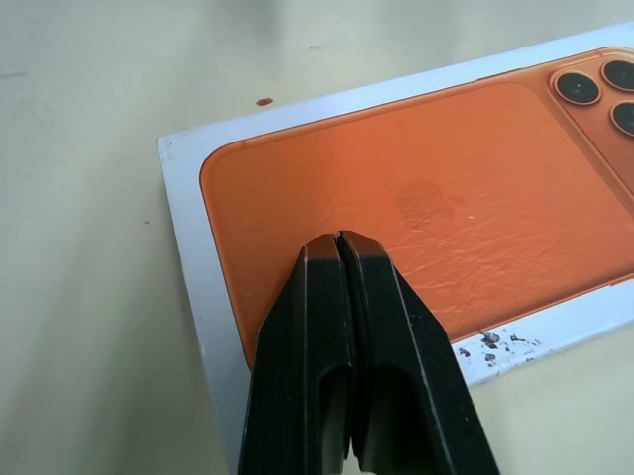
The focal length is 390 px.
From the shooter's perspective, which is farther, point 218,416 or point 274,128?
point 274,128

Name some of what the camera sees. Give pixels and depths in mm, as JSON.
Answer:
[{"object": "lid", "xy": [436, 198], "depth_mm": 111}]

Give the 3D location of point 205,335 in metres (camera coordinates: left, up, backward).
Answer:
(0.025, -0.023, -0.090)

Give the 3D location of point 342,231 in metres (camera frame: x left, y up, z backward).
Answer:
(-0.007, 0.001, -0.096)

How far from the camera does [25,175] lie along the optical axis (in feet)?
0.49

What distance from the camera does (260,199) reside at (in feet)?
0.36

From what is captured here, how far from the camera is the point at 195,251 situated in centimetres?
10.0

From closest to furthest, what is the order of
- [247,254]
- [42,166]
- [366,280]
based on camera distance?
1. [366,280]
2. [247,254]
3. [42,166]

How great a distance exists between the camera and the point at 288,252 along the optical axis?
0.10 metres

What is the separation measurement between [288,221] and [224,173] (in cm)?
2.4

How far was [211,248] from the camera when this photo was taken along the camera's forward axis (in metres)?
0.10

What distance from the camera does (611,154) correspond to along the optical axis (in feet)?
0.41

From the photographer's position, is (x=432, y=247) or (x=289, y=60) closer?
(x=432, y=247)

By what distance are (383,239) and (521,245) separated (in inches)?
1.44

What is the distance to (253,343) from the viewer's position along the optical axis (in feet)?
0.29

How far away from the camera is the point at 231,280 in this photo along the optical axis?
3.81 inches

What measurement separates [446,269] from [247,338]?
0.05 m

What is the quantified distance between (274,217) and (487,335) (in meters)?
0.06
